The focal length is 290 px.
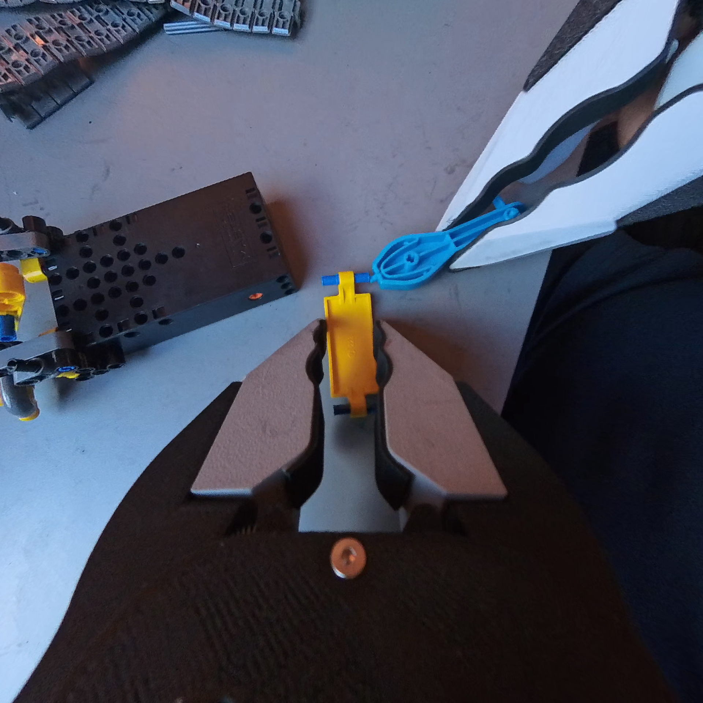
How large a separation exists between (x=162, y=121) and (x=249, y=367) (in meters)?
0.159

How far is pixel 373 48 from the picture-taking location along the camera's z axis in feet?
0.599

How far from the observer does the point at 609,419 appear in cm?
15.0

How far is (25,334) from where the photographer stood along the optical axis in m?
0.156

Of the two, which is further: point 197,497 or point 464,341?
point 464,341

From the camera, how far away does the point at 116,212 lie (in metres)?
0.167

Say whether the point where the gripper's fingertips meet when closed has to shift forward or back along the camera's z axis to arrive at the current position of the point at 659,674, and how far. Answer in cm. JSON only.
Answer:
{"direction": "back", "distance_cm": 11.0}

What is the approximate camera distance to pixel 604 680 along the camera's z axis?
0.126 ft

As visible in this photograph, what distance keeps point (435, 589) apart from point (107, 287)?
166 millimetres

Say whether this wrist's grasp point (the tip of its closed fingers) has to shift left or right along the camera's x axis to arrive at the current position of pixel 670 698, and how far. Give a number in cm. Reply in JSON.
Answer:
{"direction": "right", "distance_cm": 4.3}

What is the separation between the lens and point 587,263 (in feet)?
0.748

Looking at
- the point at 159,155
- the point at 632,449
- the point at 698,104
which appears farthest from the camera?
the point at 159,155

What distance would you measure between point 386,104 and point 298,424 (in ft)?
0.644

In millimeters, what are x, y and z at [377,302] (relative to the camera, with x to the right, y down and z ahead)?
(14, -26, 157)

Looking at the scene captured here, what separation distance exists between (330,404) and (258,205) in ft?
0.336

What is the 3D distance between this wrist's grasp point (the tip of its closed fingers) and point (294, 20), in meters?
0.195

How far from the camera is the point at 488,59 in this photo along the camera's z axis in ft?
0.590

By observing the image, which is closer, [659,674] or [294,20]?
[659,674]

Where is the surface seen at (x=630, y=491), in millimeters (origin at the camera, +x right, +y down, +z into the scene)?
(125, 63, 133)

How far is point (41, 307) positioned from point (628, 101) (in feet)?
0.930

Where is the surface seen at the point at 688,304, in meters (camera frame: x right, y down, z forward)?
(0.181, -0.025, 0.159)

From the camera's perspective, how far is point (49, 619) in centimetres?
13.4

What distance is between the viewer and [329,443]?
146 mm

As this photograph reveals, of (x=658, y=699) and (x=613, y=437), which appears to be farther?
(x=613, y=437)

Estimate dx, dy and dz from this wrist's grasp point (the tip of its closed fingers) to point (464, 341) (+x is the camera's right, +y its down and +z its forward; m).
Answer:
(0.059, 0.010, 0.001)

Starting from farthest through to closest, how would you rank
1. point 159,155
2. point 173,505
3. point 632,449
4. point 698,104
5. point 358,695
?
point 159,155, point 632,449, point 698,104, point 173,505, point 358,695

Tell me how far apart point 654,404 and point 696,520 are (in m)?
0.048
